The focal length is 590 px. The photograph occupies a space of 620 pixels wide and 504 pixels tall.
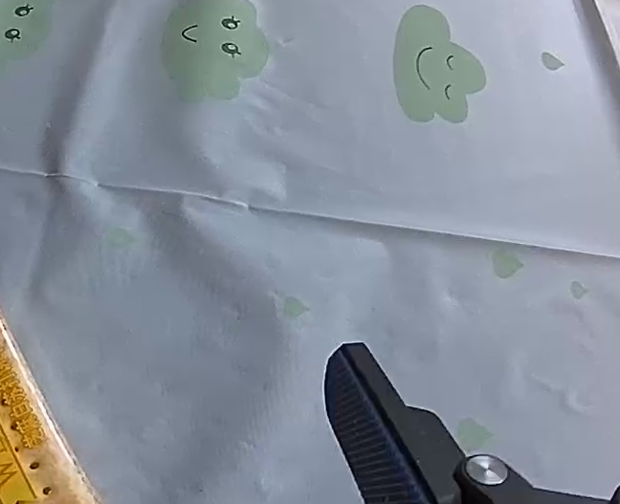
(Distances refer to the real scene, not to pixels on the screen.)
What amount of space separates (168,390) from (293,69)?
0.135 metres

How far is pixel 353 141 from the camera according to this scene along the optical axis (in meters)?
0.221

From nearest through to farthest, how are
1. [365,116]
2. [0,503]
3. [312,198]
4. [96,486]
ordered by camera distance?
[0,503] → [96,486] → [312,198] → [365,116]

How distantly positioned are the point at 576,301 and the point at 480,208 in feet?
0.175

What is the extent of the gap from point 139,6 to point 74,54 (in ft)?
0.126

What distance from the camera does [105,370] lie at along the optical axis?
0.168 meters

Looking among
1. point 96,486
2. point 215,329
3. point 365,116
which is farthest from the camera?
point 365,116

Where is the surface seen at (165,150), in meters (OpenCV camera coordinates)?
(-0.051, -0.036, 0.203)

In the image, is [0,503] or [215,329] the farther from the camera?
[215,329]

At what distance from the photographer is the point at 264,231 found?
0.198 meters

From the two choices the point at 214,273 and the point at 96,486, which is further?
the point at 214,273

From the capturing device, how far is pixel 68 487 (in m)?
0.136

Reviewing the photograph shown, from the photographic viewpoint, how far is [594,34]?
0.922 ft

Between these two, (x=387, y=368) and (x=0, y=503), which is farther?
(x=387, y=368)

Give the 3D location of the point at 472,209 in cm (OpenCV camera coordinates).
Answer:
(6.3, -1.5, 22.0)

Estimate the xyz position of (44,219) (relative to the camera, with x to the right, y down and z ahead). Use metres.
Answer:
(-0.088, -0.010, 0.183)

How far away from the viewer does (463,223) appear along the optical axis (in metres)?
0.216

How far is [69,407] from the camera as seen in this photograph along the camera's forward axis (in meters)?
0.160

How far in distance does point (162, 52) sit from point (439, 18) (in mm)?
133

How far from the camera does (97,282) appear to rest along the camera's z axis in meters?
0.178

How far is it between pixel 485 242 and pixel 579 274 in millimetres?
45

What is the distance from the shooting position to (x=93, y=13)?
0.731ft
